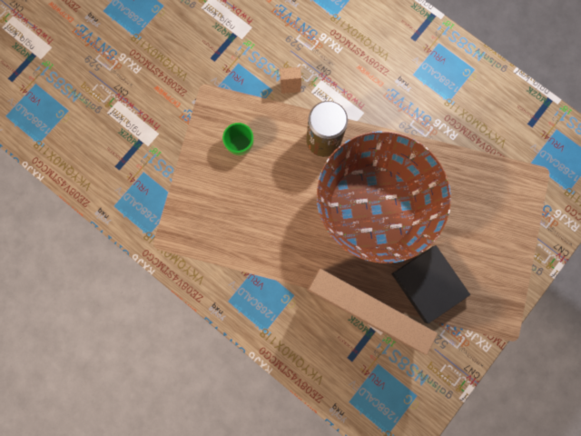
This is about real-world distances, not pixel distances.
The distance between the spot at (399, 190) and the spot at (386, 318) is 11 in.
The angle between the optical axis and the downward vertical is 8°.
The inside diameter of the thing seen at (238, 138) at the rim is 2 in.
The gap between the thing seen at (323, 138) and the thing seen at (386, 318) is 8 in.
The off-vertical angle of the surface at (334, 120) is 90°.
